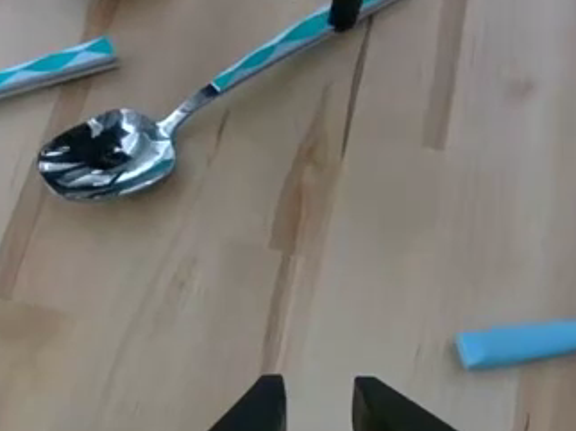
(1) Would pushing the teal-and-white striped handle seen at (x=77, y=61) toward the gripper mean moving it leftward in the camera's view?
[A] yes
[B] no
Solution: [B]
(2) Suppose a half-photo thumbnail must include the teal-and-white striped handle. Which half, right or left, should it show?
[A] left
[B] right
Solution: [A]
